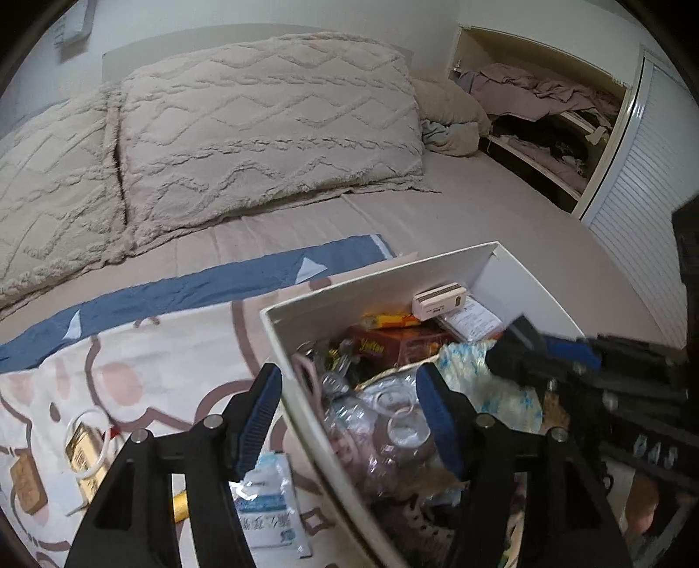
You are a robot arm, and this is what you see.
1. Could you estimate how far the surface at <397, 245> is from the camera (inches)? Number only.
16.6
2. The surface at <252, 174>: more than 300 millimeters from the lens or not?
yes
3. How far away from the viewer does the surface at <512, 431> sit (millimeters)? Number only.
67
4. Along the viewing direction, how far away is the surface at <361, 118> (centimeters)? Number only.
46.4
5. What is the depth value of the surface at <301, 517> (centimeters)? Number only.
16.2
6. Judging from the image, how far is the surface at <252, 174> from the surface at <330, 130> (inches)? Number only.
7.0
